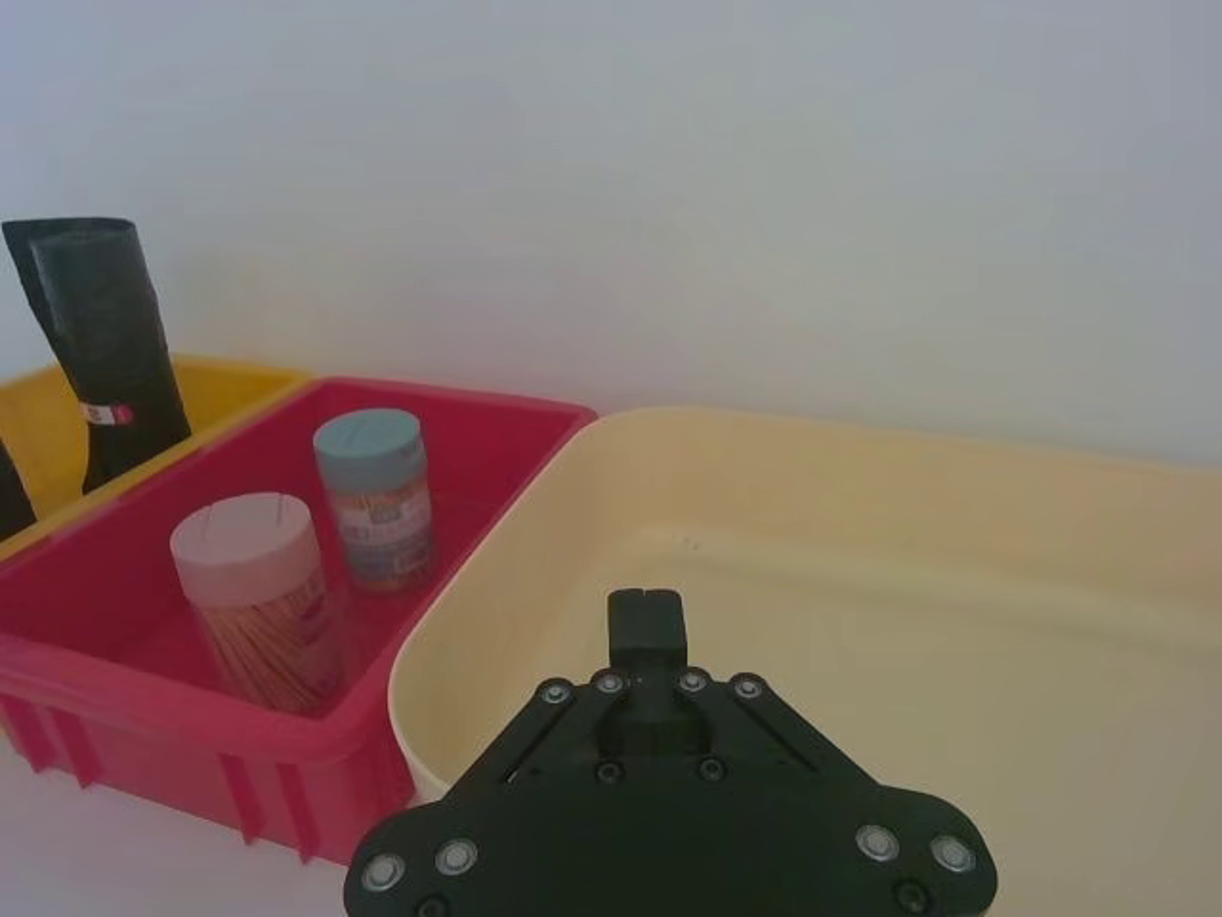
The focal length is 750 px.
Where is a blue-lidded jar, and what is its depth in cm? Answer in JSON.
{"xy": [371, 459], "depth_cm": 33.2}
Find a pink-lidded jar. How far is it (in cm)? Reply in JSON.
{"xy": [249, 558], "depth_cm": 26.2}
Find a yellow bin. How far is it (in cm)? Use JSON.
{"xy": [222, 390], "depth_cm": 46.3}
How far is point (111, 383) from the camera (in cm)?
38.0
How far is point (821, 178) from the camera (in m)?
0.35
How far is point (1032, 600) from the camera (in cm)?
36.4
